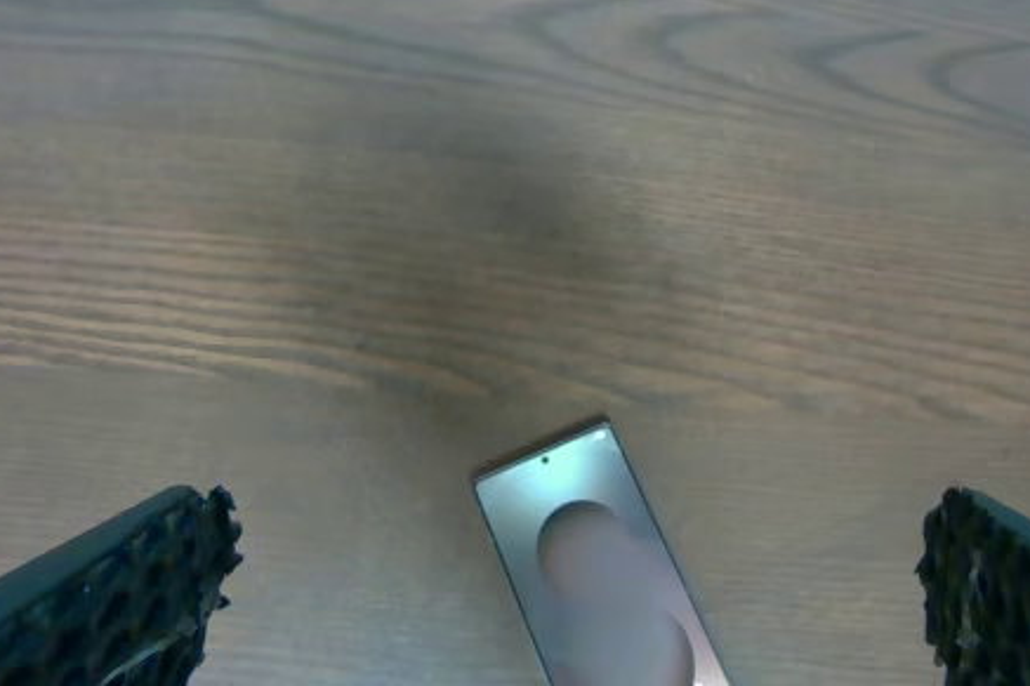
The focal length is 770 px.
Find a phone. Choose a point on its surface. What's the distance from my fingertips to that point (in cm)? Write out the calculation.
Where the fingertips would meet: at (571, 532), depth ≈ 9.5 cm
Phone: at (597, 581), depth ≈ 36.2 cm
Forward = object depth − fingertip depth = 36.2 − 9.5 = 26.7 cm
Right of the fingertips ≈ 1.0 cm
Down from the fingertips ≈ 11.7 cm
Straight-line distance = √(forward² + right² + down²) = √(26.7² + 1.0² + 11.7²) = 29.2 cm
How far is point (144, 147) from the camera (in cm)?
43.9
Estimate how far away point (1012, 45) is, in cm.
56.5
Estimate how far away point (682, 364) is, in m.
0.42
